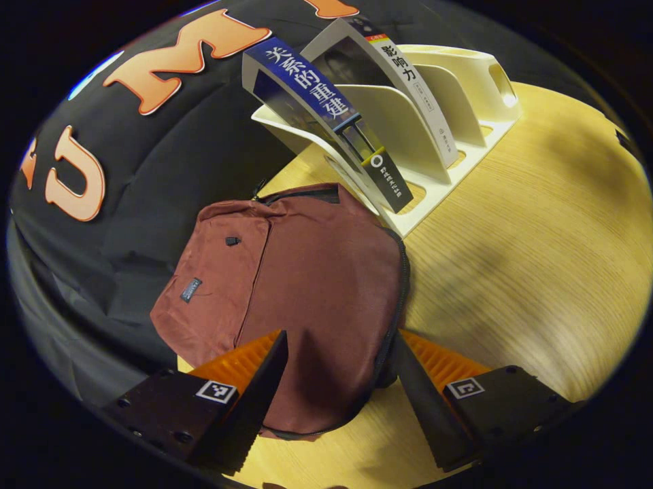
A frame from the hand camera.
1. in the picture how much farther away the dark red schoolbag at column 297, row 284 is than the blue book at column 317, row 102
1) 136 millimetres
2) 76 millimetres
2)
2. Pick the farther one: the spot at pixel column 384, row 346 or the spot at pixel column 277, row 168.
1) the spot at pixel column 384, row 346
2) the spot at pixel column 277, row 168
2)
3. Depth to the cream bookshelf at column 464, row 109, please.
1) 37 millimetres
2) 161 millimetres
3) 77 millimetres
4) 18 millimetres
2)
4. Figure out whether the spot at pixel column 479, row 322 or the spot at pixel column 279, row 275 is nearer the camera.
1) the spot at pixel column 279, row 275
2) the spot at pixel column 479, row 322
2)
